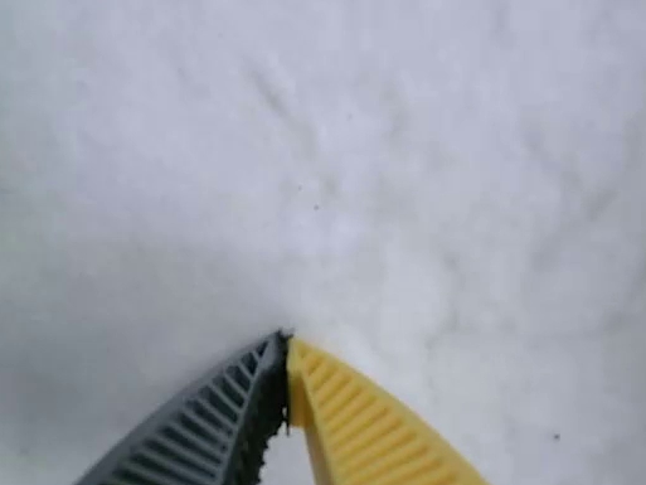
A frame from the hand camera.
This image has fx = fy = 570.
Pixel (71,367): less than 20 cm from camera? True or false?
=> true
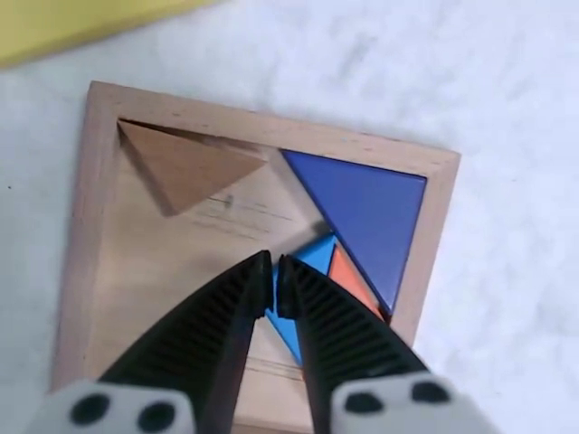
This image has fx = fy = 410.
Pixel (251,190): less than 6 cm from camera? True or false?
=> false
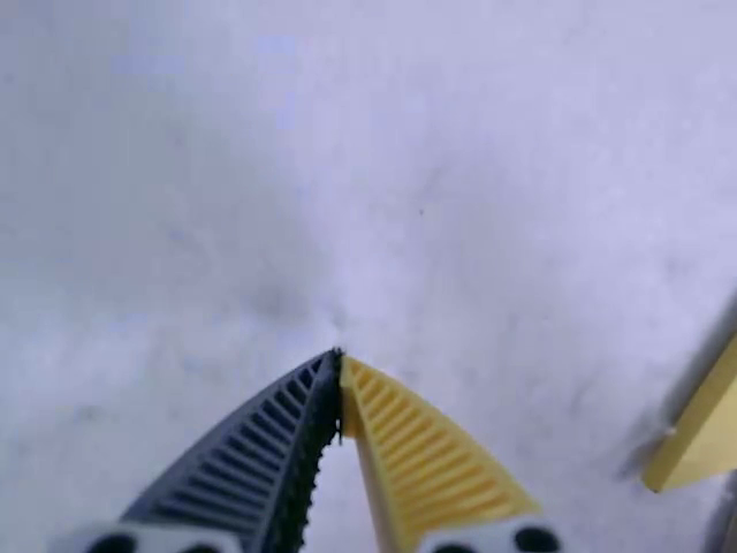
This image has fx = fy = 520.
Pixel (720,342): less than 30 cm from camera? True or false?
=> true
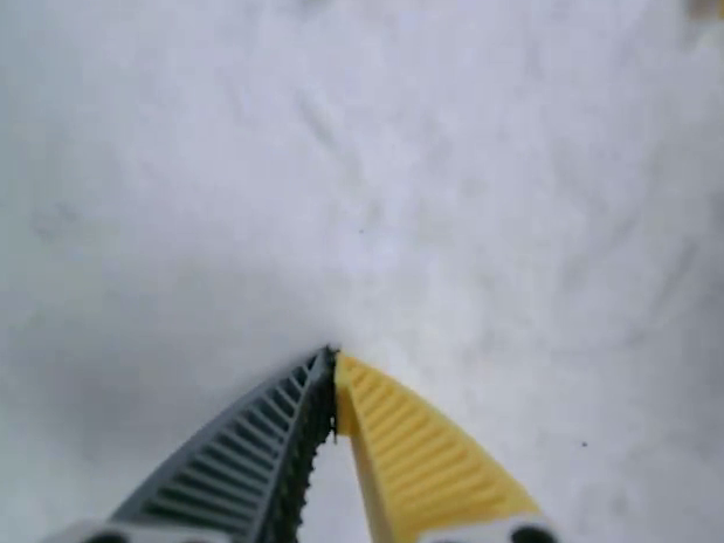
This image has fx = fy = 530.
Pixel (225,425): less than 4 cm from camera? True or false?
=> false
